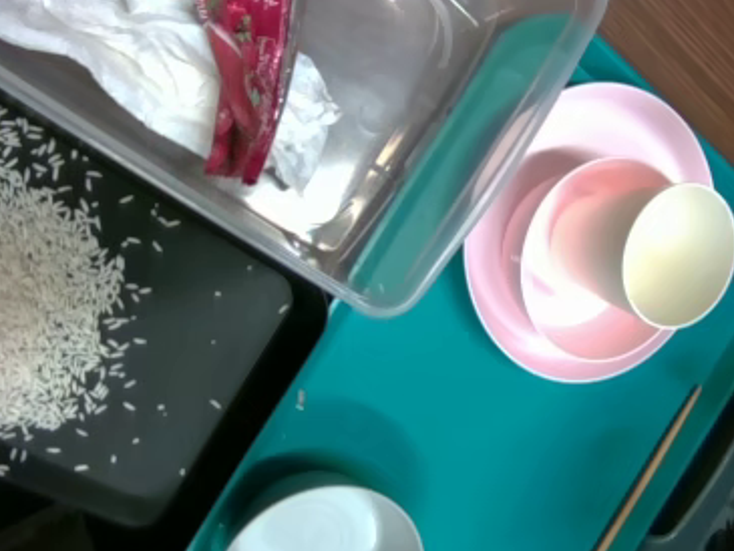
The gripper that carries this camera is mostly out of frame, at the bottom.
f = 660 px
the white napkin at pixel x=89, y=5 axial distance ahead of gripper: 23.4 centimeters
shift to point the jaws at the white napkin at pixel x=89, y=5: 13.5 centimeters left, 6.7 centimeters up
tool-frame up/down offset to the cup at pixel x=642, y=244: 4.5 centimeters down
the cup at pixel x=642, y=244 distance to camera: 33.4 centimeters
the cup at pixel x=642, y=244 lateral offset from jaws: 12.1 centimeters right
